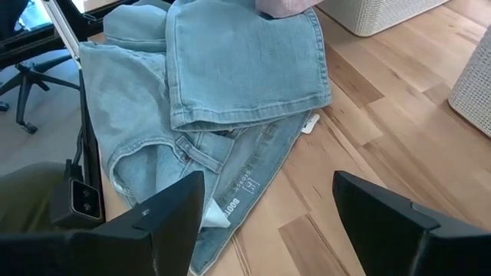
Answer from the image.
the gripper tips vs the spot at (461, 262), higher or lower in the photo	higher
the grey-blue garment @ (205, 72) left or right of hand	left
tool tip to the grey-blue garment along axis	8.2 in
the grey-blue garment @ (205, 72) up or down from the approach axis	up
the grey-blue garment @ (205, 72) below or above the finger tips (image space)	above
